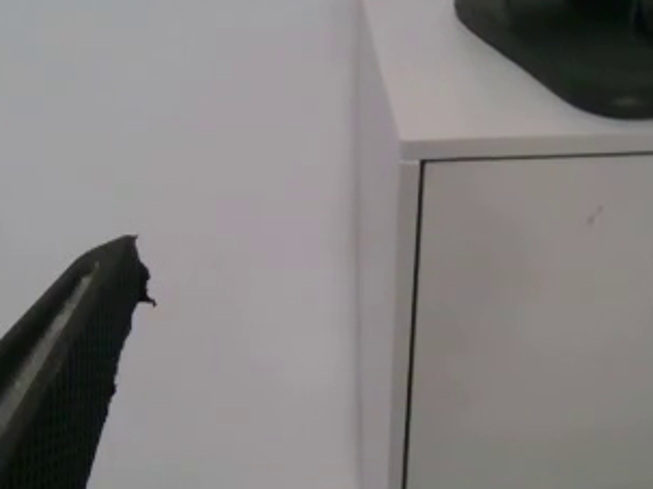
1. Could you work out the distance between the surface at (395,76) and the surface at (139,459)? Round it.
As the crow flies, the surface at (395,76) to the surface at (139,459) is 59 cm.
2. For this photo, is the surface at (203,300) or the surface at (511,341) closer to the camera?
Between the surface at (203,300) and the surface at (511,341), the one that comes first in depth is the surface at (511,341).
3. Is the surface at (395,76) set back farther from the camera than the surface at (139,459)?
Nope.
4. Compute the depth of the surface at (436,263) in camera coordinates. Round it.
The surface at (436,263) has a depth from the camera of 32 cm.
5. Distance of the surface at (292,82) from the lens? Round it.
Along the camera's viewing axis, the surface at (292,82) is 56 cm out.
6. Estimate depth: the surface at (216,100). Round it.
The picture puts the surface at (216,100) at a depth of 57 cm.
7. The surface at (511,341) from the surface at (436,263), distance? Round it.
In the real scene, the surface at (511,341) and the surface at (436,263) are separated by 7 cm, point to point.
